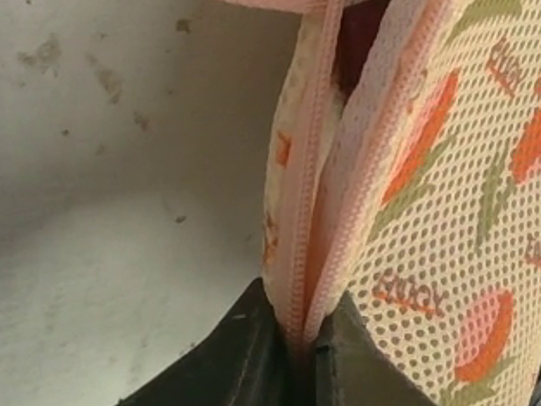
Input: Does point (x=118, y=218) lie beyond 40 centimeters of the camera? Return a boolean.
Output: False
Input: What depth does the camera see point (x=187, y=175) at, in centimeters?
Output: 18.5 centimeters.
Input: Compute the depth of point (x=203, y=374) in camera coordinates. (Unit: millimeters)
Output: 94 millimeters.
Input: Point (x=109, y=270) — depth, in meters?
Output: 0.181 meters.
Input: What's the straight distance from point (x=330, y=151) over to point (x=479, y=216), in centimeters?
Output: 6.9 centimeters.
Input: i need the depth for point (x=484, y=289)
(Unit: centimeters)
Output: 18.2 centimeters.
